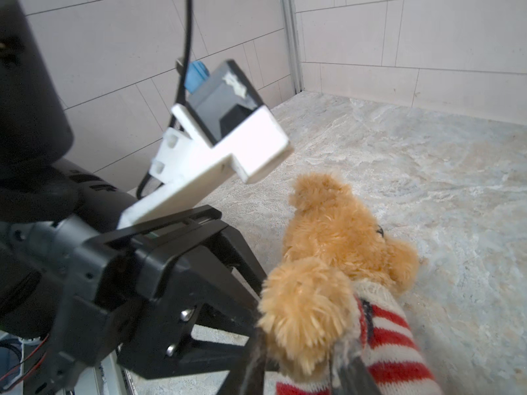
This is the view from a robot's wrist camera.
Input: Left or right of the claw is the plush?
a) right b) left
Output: a
